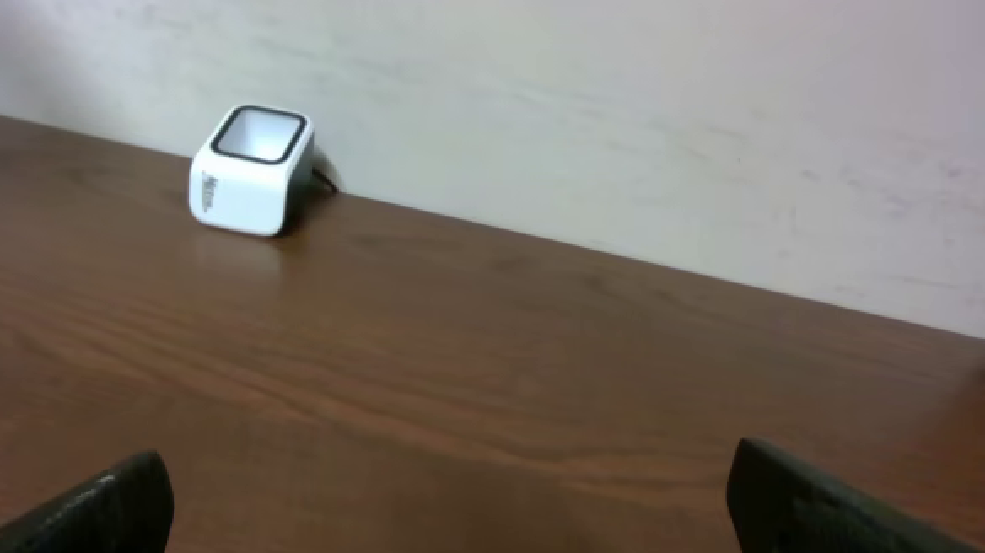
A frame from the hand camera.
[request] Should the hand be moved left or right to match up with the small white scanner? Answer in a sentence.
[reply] It's left for the small white scanner.
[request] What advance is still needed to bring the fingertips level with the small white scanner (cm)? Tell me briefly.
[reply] Still 41.3cm.
